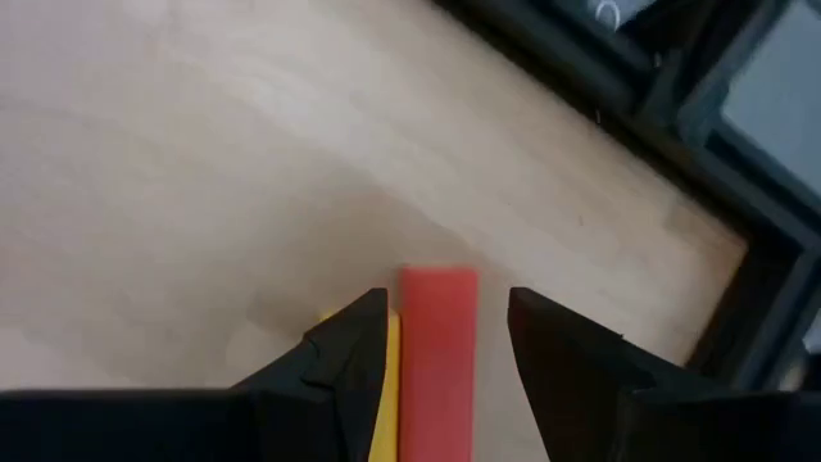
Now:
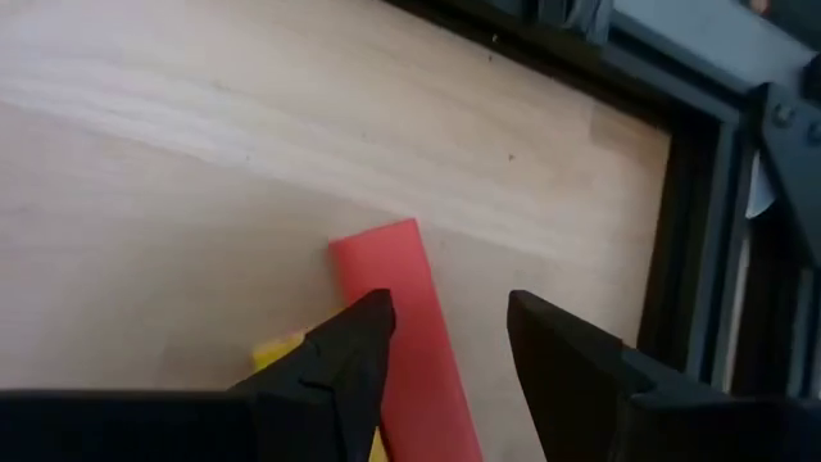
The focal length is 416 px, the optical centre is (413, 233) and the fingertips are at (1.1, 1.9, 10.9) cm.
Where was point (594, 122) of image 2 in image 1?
[672, 210]
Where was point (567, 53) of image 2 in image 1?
[663, 146]
